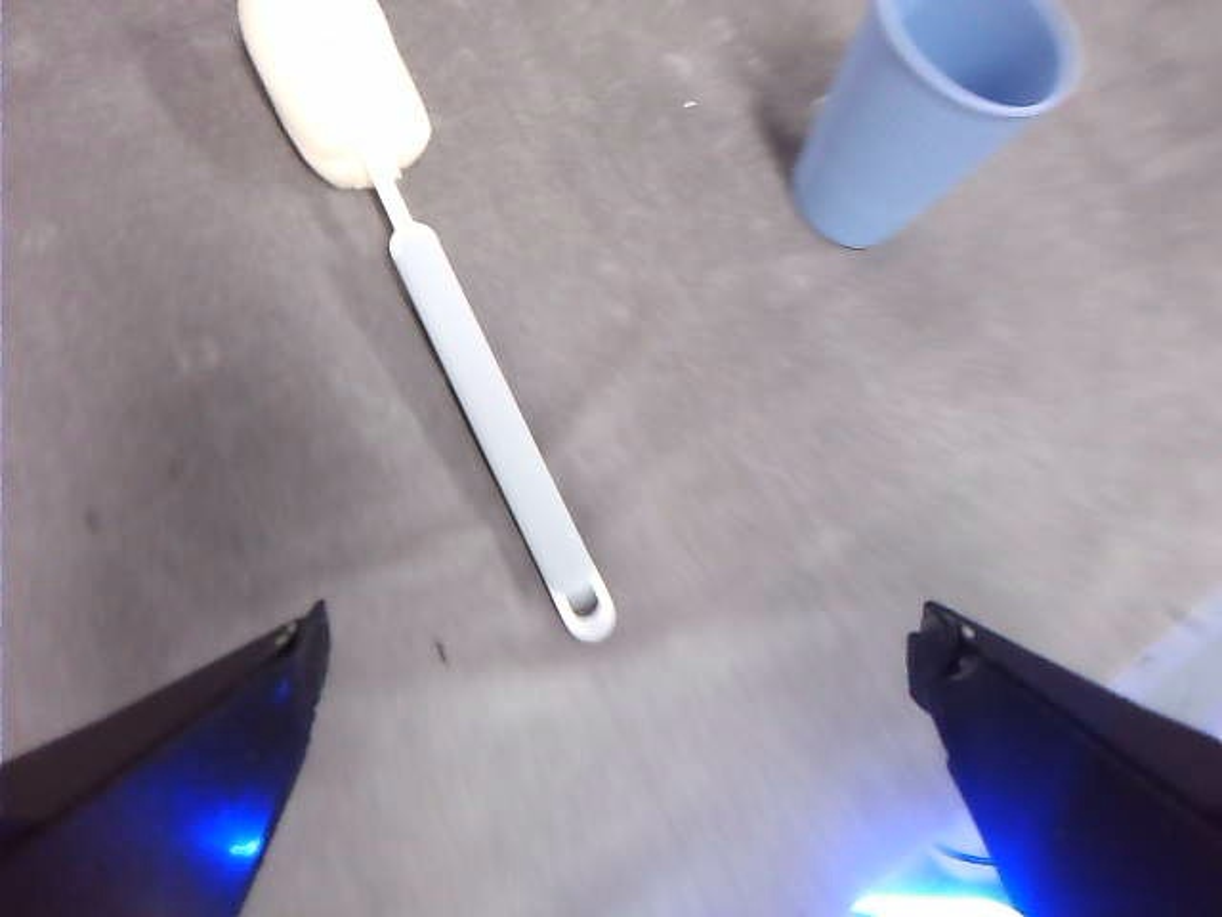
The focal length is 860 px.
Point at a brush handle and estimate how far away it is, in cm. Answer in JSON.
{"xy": [493, 415], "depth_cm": 31.8}
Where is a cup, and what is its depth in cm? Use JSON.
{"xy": [982, 75], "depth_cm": 34.7}
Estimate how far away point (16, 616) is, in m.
0.274
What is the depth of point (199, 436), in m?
0.307
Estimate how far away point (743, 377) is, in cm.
36.7
